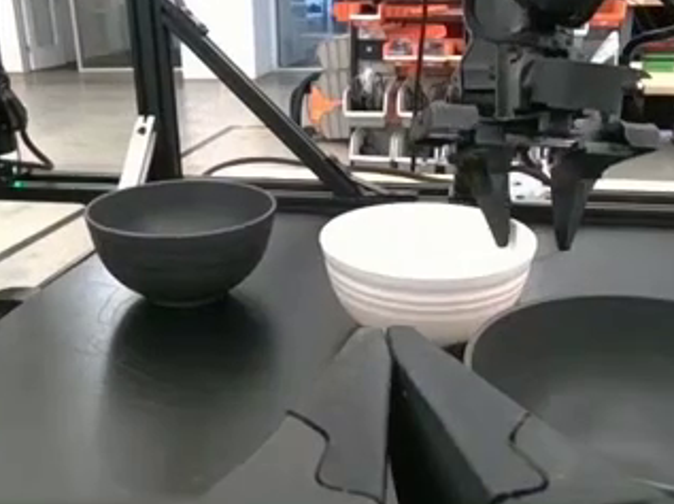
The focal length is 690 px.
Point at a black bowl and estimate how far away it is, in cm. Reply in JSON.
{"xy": [188, 215], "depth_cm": 59.4}
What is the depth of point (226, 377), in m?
0.438
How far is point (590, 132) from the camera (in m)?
0.482
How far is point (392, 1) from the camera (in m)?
2.179
